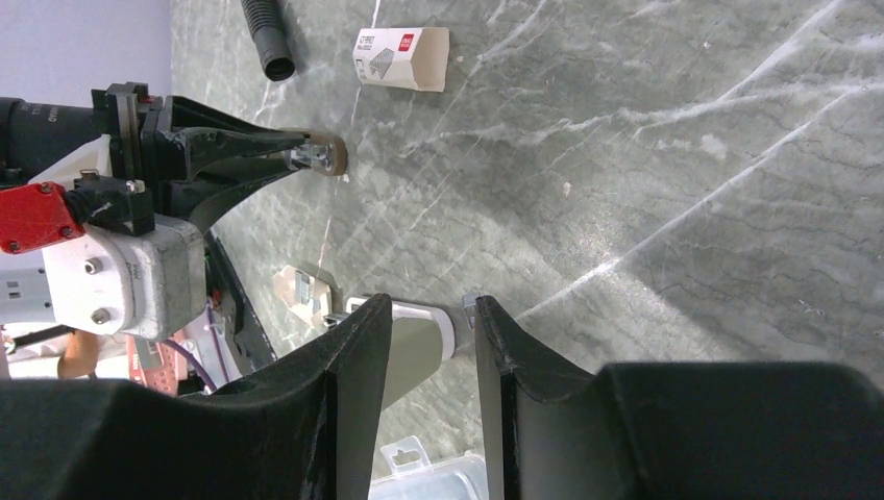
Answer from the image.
Question: Determine whether the white cardboard staple box located at x=400, y=54 is narrower than 5 centimetres. Return JSON.
Answer: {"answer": true}

Question: Depth to the white cardboard staple box located at x=400, y=54, please. In cm, please. Return JSON.
Answer: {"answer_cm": 21.2}

